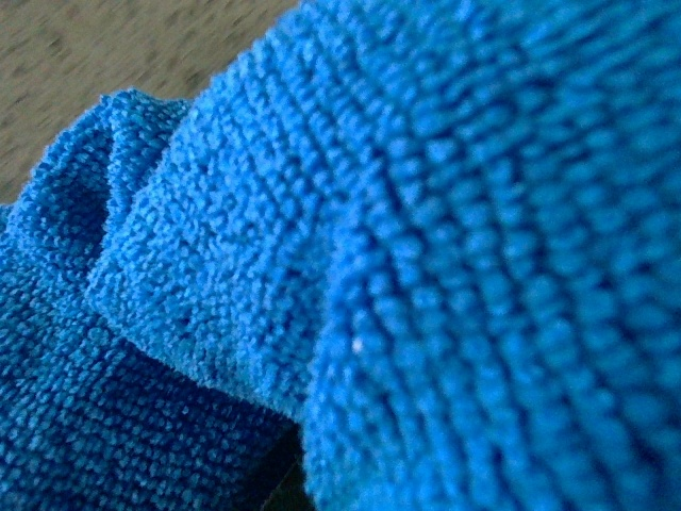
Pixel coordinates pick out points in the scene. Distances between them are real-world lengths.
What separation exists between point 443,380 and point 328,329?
0.058 ft

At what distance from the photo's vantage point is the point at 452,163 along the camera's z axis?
0.056 metres

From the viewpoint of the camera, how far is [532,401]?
49 millimetres

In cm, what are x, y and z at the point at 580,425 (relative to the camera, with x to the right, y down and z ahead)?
(2.7, 1.8, 4.7)

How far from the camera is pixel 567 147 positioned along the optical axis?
0.053m

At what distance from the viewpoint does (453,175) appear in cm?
5.6

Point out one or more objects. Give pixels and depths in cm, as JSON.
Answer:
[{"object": "towel", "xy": [426, 266], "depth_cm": 5.6}]

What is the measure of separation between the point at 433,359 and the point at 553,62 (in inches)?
1.65

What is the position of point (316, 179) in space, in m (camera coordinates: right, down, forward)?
(-0.004, -0.012, 0.064)

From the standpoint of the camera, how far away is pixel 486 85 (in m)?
0.056

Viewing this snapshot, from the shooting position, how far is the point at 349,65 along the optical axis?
65 mm

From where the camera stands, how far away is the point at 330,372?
0.200 ft

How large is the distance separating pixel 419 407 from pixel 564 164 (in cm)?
3.6

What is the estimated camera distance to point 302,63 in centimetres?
6.6

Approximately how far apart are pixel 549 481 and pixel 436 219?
0.033 m
